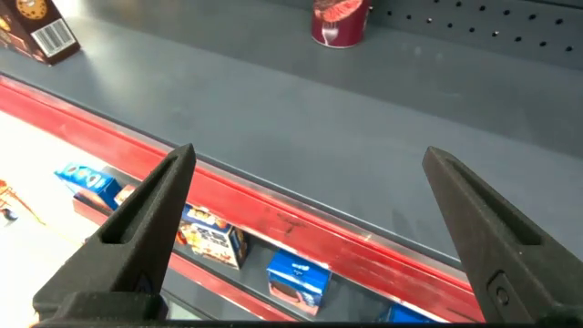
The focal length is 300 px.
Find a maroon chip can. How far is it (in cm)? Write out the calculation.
Position in the image: (339, 15)
Endpoints: (311, 24), (365, 24)
Apparent size = 365 - 311 = 54 px
True size ≈ 6.4 cm
Distance = focal length * true size / apparent size = 300 * 6.4 / 54 = 35.6 cm
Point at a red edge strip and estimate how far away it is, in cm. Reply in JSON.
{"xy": [365, 262], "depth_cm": 21.2}
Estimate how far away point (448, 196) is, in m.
0.104
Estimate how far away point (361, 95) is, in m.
0.310
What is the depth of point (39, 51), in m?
0.329
